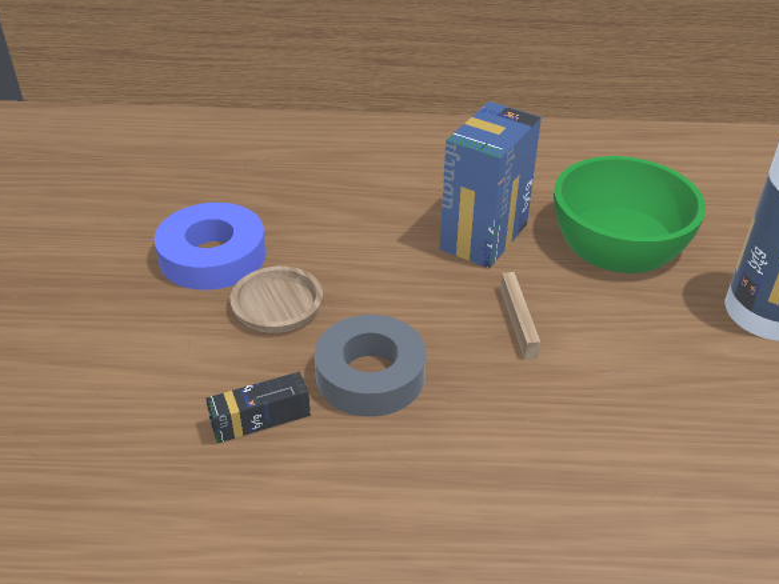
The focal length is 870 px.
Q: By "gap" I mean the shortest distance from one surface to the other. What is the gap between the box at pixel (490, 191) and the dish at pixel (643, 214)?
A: Around 1.5 centimeters.
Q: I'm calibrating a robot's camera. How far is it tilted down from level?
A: Around 41°.
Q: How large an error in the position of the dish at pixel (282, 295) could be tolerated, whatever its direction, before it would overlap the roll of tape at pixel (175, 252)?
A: Around 0.6 centimeters.
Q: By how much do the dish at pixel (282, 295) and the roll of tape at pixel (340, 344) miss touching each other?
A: Around 2.4 centimeters.
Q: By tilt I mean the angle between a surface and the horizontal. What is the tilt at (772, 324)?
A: Around 89°.
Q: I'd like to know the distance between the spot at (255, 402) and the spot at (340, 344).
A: Around 6.3 centimeters.
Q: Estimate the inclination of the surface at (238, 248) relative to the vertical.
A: Around 90°.
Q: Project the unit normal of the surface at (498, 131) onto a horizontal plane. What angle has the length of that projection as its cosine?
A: Around 90°.
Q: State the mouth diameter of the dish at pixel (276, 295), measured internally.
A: Around 5.0 centimeters.
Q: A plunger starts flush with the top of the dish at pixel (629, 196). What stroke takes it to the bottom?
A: Around 3.4 centimeters.
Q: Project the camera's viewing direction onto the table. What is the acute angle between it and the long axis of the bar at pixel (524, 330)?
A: Around 8°.
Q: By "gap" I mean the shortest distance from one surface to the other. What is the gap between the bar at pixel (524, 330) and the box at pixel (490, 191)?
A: Around 2.1 centimeters.
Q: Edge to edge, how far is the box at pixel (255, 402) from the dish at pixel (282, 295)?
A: Around 5.1 centimeters.
